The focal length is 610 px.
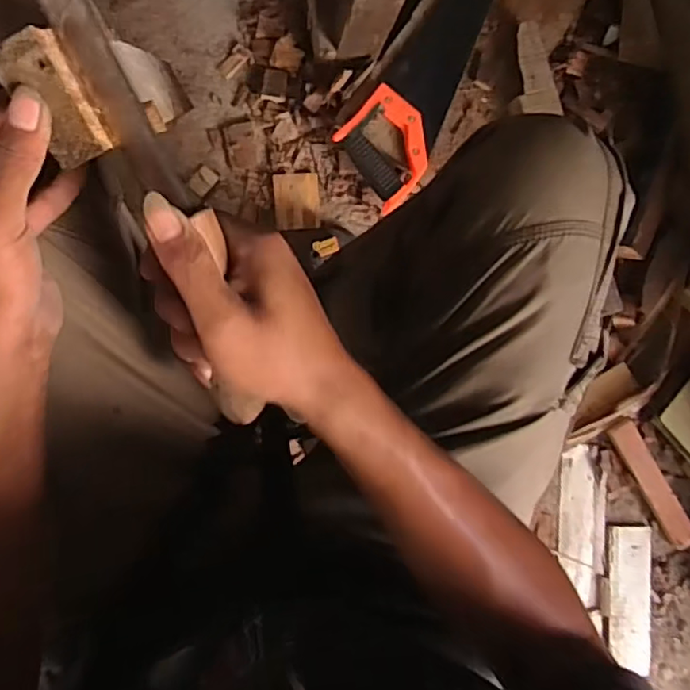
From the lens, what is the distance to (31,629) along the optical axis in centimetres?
34.8

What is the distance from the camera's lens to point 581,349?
1.364ft

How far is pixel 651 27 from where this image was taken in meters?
0.787

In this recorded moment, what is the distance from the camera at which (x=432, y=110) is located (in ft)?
2.563

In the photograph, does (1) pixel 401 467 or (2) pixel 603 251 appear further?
(2) pixel 603 251

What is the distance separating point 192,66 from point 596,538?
2.796ft

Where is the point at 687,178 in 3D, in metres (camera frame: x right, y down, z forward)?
(0.450, -0.219, 0.785)

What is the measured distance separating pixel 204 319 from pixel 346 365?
0.259ft

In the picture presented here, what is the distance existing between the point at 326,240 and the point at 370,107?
18.6 cm

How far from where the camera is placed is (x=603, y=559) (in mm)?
870

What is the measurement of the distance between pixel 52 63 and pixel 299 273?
0.151m

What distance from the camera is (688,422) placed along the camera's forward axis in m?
0.852

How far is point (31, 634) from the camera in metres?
0.348

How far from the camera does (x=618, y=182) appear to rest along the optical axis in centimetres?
40.4

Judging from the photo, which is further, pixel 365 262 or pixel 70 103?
pixel 365 262

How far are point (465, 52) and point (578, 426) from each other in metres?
0.531

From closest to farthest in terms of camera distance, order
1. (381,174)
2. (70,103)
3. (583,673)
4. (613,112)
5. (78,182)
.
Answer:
1. (70,103)
2. (78,182)
3. (583,673)
4. (381,174)
5. (613,112)

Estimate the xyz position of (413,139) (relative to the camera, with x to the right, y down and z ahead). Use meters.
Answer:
(0.089, -0.266, 0.770)

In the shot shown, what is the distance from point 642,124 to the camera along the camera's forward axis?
0.818 m

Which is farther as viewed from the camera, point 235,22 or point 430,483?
point 235,22

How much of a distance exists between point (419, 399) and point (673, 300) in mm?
559

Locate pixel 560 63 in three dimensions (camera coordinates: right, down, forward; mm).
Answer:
(308, -403, 842)

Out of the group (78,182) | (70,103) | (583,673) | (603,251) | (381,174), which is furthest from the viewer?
(381,174)
